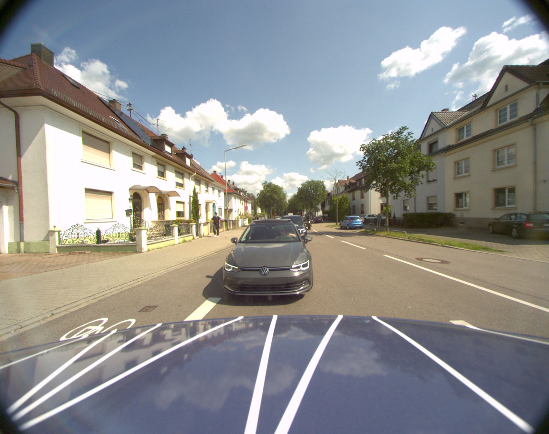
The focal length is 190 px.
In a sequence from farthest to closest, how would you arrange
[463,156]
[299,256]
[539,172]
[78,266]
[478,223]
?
[463,156] → [478,223] → [539,172] → [78,266] → [299,256]

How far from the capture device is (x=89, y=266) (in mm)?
6397

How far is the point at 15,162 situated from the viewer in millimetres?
7762

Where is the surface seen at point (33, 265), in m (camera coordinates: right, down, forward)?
(-8.09, 1.55, 6.44)

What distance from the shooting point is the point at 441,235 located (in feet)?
44.3

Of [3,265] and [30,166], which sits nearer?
[3,265]

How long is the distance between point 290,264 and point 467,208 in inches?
854

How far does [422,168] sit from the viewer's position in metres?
13.9

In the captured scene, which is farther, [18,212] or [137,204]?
[137,204]

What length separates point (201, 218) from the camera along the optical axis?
23.0 metres

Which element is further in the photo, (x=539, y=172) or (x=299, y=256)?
(x=539, y=172)

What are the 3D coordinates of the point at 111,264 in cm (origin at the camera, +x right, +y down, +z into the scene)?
(-559, 156, 656)

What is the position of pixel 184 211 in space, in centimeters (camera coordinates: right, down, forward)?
(-915, -77, 1934)

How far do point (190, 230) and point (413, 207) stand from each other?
2535 centimetres

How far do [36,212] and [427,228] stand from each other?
26673mm

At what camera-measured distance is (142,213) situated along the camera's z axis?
13604mm

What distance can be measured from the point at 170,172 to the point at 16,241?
1023 centimetres

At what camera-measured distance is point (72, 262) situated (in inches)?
275

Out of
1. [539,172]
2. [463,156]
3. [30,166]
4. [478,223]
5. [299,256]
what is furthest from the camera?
[463,156]

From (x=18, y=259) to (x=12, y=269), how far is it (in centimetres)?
239

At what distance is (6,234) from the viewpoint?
7917mm

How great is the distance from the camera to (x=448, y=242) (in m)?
10.4

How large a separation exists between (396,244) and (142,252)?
12760 millimetres
